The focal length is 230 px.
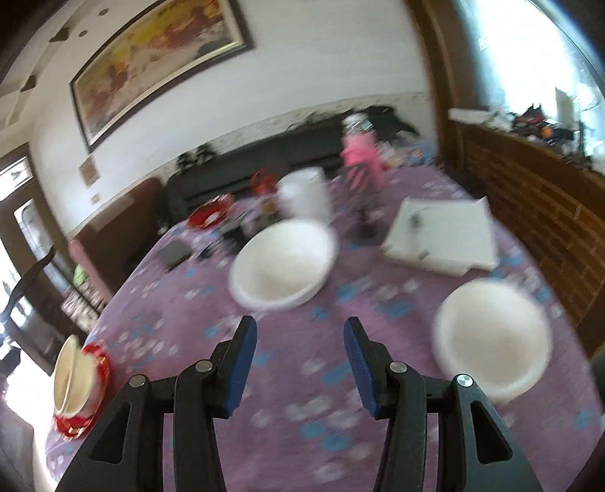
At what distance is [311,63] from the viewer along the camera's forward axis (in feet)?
3.873

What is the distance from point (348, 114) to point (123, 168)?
203.3 cm

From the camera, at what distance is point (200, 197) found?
5.003 feet

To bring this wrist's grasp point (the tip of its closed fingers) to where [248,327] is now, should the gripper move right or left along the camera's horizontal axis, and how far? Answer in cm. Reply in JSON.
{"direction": "left", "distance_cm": 2.6}

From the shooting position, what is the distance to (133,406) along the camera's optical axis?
0.161ft

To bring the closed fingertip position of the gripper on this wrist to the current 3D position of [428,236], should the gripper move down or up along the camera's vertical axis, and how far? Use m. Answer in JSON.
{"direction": "up", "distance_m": 0.075}

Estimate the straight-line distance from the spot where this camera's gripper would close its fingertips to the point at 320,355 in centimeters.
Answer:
13.7

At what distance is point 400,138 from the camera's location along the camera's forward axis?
1024 mm

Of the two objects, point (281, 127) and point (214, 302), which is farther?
point (281, 127)

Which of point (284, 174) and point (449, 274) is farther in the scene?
point (284, 174)

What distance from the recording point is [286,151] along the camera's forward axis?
4.561 ft

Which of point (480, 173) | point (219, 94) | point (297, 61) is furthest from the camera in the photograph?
point (219, 94)

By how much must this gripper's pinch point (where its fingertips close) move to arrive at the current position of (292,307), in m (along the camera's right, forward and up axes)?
(-0.010, 0.186, -0.027)

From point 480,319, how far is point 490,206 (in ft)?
3.169

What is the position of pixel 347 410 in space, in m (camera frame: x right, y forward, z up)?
(0.047, 0.186, -0.144)

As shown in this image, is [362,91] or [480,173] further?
[362,91]

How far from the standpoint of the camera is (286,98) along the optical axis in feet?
4.433

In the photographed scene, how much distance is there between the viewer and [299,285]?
337 millimetres

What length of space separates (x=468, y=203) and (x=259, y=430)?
1.614ft

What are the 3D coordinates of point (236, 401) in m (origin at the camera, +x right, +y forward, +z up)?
(-0.023, 0.071, -0.051)

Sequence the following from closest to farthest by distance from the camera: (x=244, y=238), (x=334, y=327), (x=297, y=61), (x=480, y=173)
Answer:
1. (x=334, y=327)
2. (x=244, y=238)
3. (x=480, y=173)
4. (x=297, y=61)

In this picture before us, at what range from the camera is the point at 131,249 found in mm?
1318

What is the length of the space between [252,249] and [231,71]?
1648 mm

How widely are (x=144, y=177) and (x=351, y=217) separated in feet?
6.810

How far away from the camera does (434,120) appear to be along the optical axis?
1.317 m

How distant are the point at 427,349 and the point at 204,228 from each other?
24.52 inches

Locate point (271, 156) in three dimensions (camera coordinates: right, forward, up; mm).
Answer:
(-179, 1409, 687)
